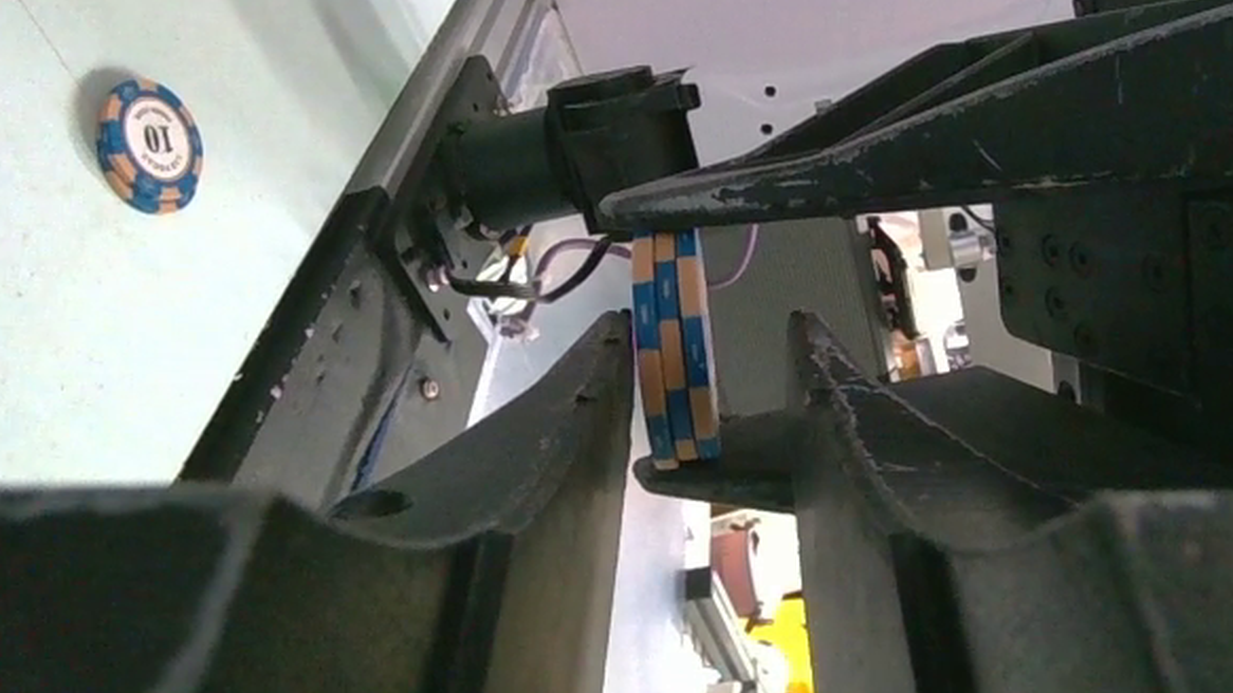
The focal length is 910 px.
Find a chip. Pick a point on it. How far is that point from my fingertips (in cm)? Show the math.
Where the fingertips would meet: pixel (709, 331), depth ≈ 14.9 cm
Chip: pixel (149, 138), depth ≈ 29.1 cm
Forward = object depth − fingertip depth = 29.1 − 14.9 = 14.2 cm
Right of the fingertips ≈ -18.2 cm
Down from the fingertips ≈ -4.4 cm
Distance = √(forward² + right² + down²) = √(14.2² + (-18.2)² + (-4.4)²) = 23.5 cm
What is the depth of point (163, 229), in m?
0.298
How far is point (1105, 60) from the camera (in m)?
0.114
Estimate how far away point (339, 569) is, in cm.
4.1
